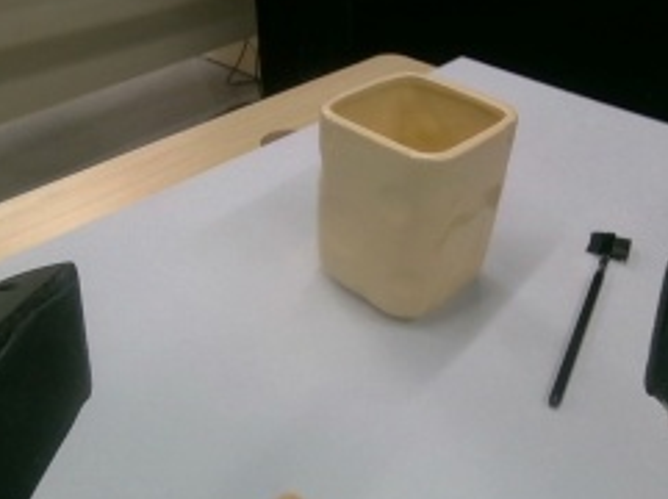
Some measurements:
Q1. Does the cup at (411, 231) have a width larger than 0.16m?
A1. nope

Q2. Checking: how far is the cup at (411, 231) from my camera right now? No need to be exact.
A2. 30cm

